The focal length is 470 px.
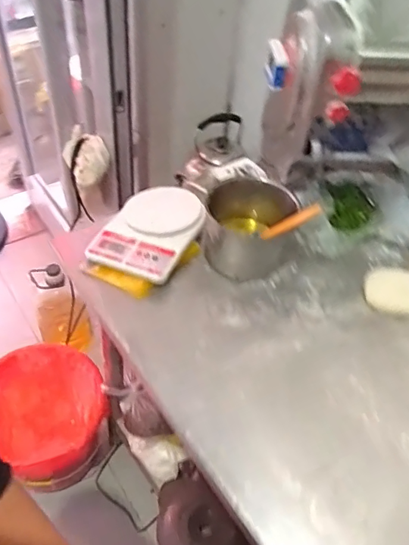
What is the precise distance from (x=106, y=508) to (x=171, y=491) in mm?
311

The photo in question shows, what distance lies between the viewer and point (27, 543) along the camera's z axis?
15.08 inches

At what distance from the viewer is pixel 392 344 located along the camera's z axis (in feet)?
2.393

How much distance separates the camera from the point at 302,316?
30.30 inches

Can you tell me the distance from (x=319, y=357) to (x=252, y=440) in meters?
0.162

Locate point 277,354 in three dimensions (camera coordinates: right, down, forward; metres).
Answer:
(0.107, 0.122, 0.706)

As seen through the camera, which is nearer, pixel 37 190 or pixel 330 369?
pixel 330 369

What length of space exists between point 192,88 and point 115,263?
1.005m

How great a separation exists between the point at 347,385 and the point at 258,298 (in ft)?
0.623

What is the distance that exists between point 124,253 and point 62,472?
2.119ft

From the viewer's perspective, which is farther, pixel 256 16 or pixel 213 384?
pixel 256 16

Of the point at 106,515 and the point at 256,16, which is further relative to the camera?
the point at 256,16

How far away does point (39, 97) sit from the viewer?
7.171 feet

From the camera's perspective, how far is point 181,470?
3.539 ft

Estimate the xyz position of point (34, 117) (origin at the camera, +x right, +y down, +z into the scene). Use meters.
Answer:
(-0.881, -0.802, 2.390)

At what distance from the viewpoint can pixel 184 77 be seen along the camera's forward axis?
152.1 centimetres

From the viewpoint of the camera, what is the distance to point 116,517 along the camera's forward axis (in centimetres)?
121.9

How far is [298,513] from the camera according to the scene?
0.564m

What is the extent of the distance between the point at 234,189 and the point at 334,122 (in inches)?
7.86

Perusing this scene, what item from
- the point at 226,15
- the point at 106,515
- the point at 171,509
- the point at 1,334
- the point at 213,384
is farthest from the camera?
the point at 1,334

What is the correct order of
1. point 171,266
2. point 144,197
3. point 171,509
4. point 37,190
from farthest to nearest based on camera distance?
point 37,190 > point 171,509 > point 144,197 > point 171,266

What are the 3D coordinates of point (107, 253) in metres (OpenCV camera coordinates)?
(-0.164, -0.033, 0.788)

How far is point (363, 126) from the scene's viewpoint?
876 mm
